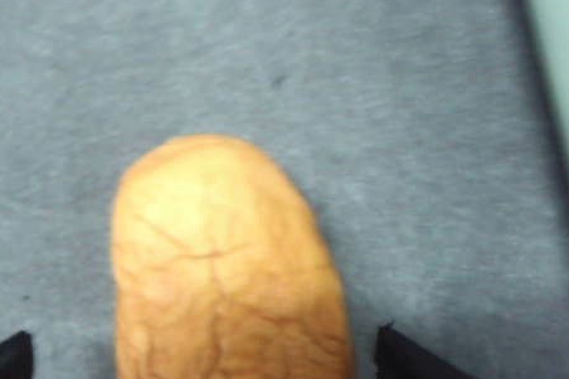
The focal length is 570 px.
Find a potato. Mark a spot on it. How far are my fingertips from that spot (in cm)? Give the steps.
Where the fingertips would meet: at (208, 348), depth ~ 12.3 cm
Potato: at (234, 345), depth ~ 11.8 cm
Forward = object depth - fingertip depth = 11.8 - 12.3 = -0.5 cm
Right of the fingertips ~ 0.5 cm
Down from the fingertips ~ -0.2 cm
Distance = sqrt(forward**2 + right**2 + down**2) = sqrt((-0.5)**2 + 0.5**2 + (-0.2)**2) = 0.7 cm
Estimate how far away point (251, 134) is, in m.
0.17
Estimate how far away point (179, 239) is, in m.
0.12
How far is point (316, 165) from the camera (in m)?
0.17
